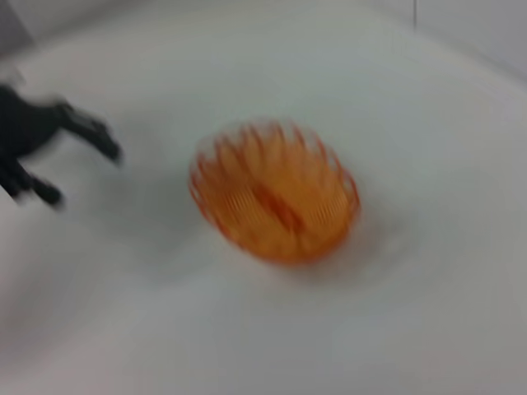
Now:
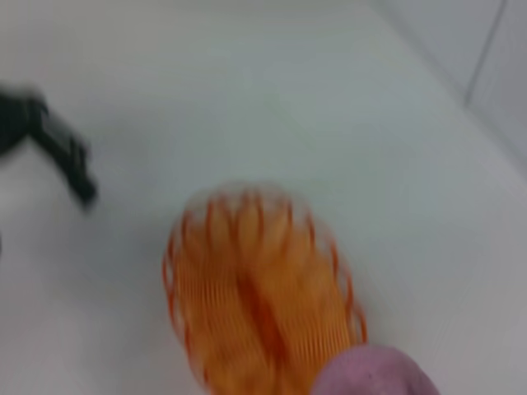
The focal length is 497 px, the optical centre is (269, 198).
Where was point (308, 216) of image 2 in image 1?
[295, 129]
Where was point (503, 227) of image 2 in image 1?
[462, 89]
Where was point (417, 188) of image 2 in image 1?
[384, 81]
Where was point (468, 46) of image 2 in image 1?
out of view
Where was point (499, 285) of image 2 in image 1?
[468, 134]
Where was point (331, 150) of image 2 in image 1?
[305, 74]
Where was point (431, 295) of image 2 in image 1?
[413, 158]
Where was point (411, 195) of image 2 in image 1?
[380, 88]
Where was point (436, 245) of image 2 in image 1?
[409, 120]
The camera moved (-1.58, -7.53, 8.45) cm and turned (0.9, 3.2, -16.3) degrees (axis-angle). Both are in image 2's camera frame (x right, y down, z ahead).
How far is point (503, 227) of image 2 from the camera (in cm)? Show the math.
Match in image 1: (462, 89)
Lens distortion: small
Without the rotation = (462, 89) rotated by (-0.9, -3.2, 16.3) degrees = (452, 152)
Parallax in y = 152 - 227 = -75 px
Pixels from centre = 152 - 198 = -46 px
Depth = (focal length × move down - pixels from centre × move ahead) / parallax = (497 × (-7.53) - (-46) × 8.45) / (-75) = (-3742.41 - (-388.7)) / (-75) = -3353.71 / (-75) = 44.7 cm
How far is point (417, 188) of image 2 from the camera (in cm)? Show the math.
Match in image 1: (384, 81)
Lens distortion: small
Without the rotation = (384, 81) rotated by (-0.9, -3.2, 16.3) degrees = (382, 123)
Parallax in y = 123 - 188 = -65 px
Pixels from centre = 123 - 198 = -75 px
Depth = (focal length × move down - pixels from centre × move ahead) / parallax = (497 × (-7.53) - (-75) × 8.45) / (-65) = (-3742.41 - (-633.75)) / (-65) = -3108.66 / (-65) = 47.8 cm
